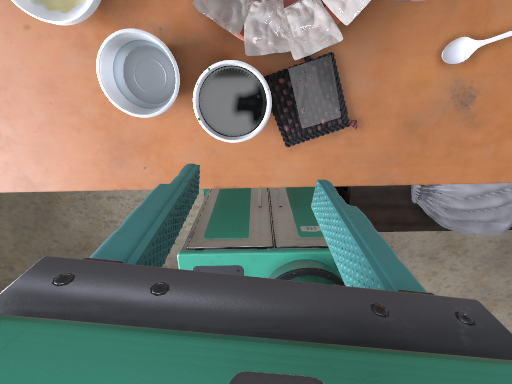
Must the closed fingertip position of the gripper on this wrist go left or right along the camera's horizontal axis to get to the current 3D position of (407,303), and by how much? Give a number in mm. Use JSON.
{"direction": "right", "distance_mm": 42}

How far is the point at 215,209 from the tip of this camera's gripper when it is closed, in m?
0.530

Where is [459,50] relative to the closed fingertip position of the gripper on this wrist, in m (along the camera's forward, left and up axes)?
(0.217, -0.321, 0.220)

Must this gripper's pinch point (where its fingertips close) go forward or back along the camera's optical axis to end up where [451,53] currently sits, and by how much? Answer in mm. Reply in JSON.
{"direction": "forward", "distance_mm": 219}

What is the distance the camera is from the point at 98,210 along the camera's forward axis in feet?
4.502

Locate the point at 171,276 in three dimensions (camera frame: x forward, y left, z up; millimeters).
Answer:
(74, 23, -23)

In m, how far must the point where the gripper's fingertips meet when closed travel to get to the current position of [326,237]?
0.068

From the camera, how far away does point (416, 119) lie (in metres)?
0.469

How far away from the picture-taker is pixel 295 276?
0.511m

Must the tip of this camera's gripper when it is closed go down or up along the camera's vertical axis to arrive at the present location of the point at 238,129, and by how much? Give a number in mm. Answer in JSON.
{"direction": "up", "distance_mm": 95}

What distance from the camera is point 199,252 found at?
1.787 feet

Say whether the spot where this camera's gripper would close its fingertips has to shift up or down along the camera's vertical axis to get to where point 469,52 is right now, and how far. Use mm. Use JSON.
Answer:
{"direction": "up", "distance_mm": 215}

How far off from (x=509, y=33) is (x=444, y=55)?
9.4 centimetres

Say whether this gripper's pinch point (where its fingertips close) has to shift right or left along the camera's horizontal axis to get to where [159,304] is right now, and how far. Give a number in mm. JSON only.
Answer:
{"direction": "left", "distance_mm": 24}

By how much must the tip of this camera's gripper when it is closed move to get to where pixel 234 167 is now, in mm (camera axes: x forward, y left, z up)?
(296, 41, 42)

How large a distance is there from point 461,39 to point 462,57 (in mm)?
27

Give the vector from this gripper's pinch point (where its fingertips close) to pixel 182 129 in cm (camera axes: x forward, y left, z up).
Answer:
(26.9, 13.1, 10.7)

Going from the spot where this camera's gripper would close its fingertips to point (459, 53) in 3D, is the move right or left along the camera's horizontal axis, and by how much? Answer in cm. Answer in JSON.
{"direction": "right", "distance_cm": 32.2}

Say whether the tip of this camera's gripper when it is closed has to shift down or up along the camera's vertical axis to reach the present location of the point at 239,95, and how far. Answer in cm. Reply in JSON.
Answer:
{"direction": "up", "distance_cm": 14.2}

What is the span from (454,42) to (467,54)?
30mm
